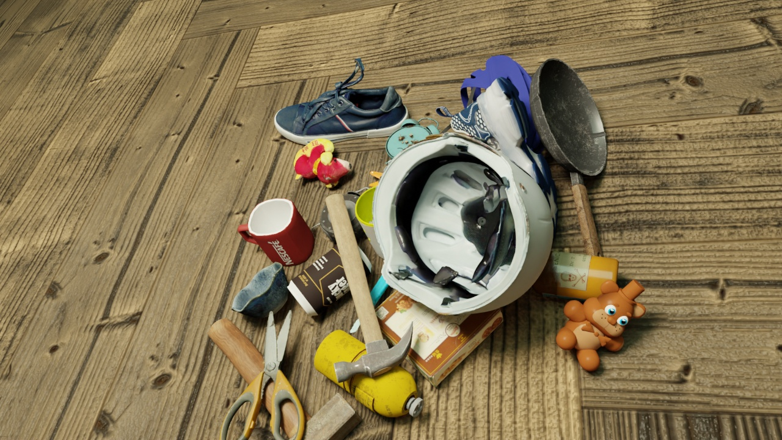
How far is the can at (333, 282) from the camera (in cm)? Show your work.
Edge pixels: (298, 302), (362, 251)
Real size parallel to the image plane ≈ 13.5 cm
Size in pixels = √((362 - 298)² + (302 - 251)²) = 82 px
Focal length ≈ 560 px
Distance from the camera = focal length · real size / size in pixels = 560 · 13.5 / 82 = 92.2 cm
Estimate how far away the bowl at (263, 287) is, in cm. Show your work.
Edge pixels: (281, 264), (236, 312)
Real size parallel to the image plane ≈ 10.8 cm
Size in pixels = √((281 - 236)² + (312 - 264)²) = 66 px
Distance from the camera = focal length · real size / size in pixels = 560 · 10.8 / 66 = 91.6 cm
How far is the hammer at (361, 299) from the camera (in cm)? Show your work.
Edge pixels: (337, 193), (346, 381)
Real size parallel to the image plane ≈ 28.5 cm
Size in pixels = √((346 - 337)² + (381 - 193)²) = 188 px
Distance from the camera = focal length · real size / size in pixels = 560 · 28.5 / 188 = 84.9 cm
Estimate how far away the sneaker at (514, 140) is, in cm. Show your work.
Edge pixels: (437, 108), (556, 224)
Real size parallel to the image plane ≈ 25.8 cm
Size in pixels = √((556 - 437)² + (224 - 108)²) = 166 px
Distance from the camera = focal length · real size / size in pixels = 560 · 25.8 / 166 = 87.0 cm
